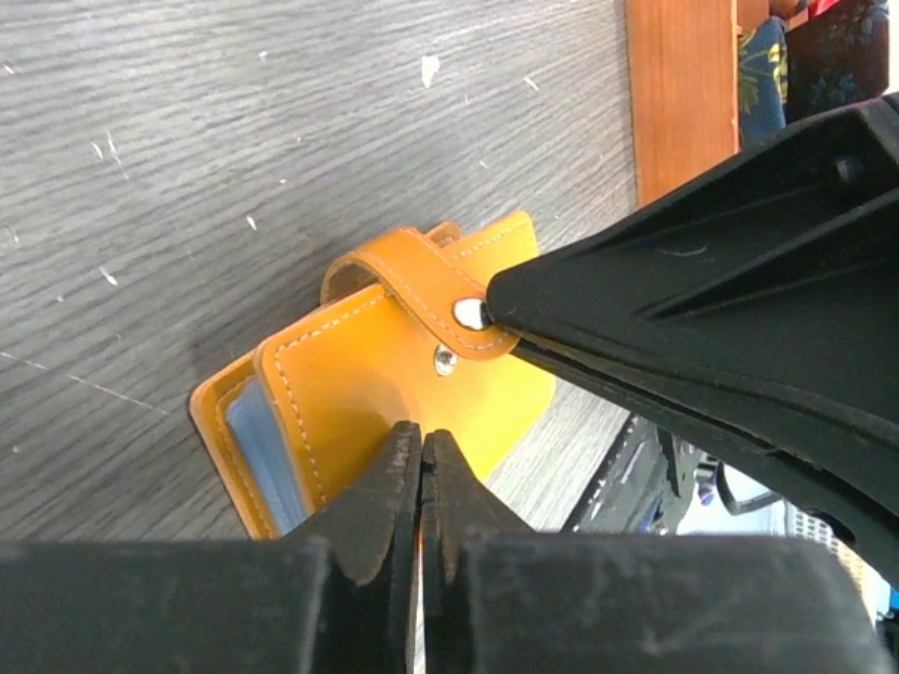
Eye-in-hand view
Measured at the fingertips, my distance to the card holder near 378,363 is 0.9in.
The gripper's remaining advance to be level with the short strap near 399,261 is 1.1in.
